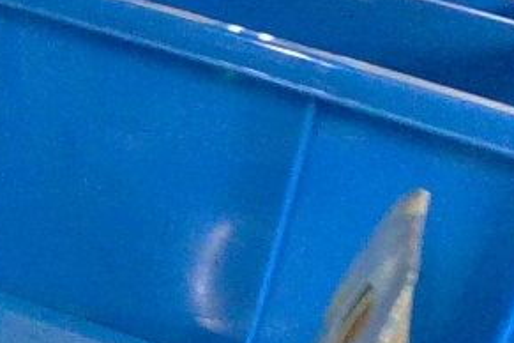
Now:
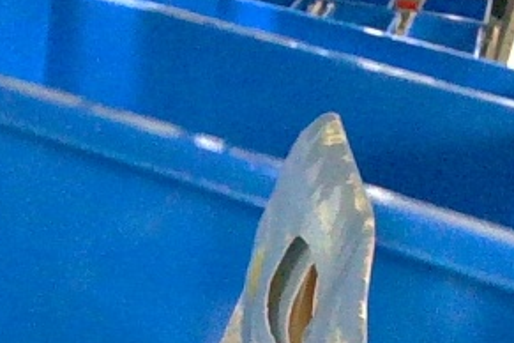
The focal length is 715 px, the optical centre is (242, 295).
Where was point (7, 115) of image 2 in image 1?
[48, 8]
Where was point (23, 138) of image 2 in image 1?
[62, 31]
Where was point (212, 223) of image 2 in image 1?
[249, 109]
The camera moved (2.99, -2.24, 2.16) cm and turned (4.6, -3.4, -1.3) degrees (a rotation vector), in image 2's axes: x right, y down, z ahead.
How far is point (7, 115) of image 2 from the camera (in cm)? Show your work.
Same point in image 1: (48, 8)
Lens distortion: small
Without the rotation = (48, 8) rotated by (-4.6, 3.4, 1.3) degrees = (103, 72)
Shift in x = 103 − 7 = 96 px
Pixels from centre = 103 − 242 = -139 px
Depth = (focal length × move right − pixels from centre × move ahead) / shift = (715 × 2.99 − (-139) × 2.16) / 96 = (2137.85 − (-300.24)) / 96 = 2438.09 / 96 = 25.4 cm
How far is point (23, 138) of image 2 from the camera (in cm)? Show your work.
Same point in image 1: (62, 31)
Lens distortion: small
Without the rotation = (62, 31) rotated by (-4.6, 3.4, 1.3) degrees = (116, 94)
Shift in x = 116 − 23 = 93 px
Pixels from centre = 116 − 242 = -126 px
Depth = (focal length × move right − pixels from centre × move ahead) / shift = (715 × 2.99 − (-126) × 2.16) / 93 = (2137.85 − (-272.16)) / 93 = 2410.01 / 93 = 25.9 cm
